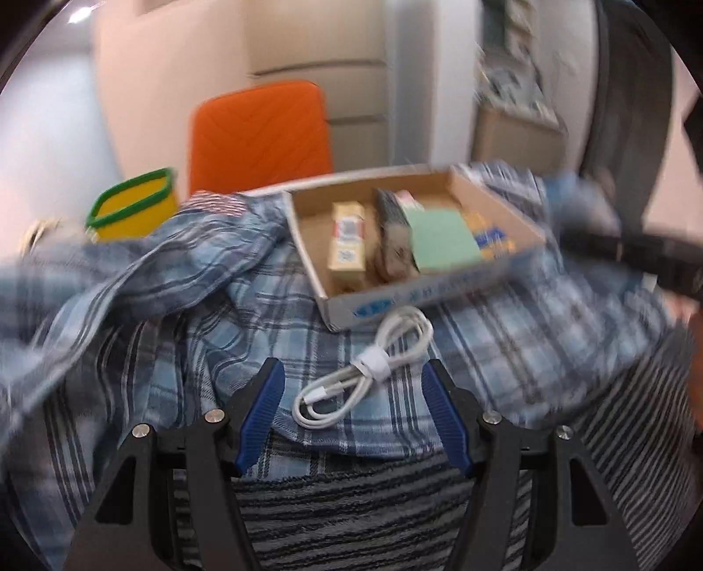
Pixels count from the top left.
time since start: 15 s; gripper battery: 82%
**Am I right that the pale green card at x=441, y=237 is closer to the camera than the dark striped cloth at x=343, y=518, or not?**
no

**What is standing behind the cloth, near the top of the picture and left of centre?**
an orange chair

**Estimate depth: the cream carton at x=346, y=242. (Unit: centimeters)**
18.9 centimetres

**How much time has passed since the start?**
15 seconds have passed since the start.

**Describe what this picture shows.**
A gripper with blue pads reaches over rumpled plaid cloth towards a coiled white cable, with an open box of small items and an orange chair behind.

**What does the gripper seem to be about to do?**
It seems to be about to pick up the bundled white cable.

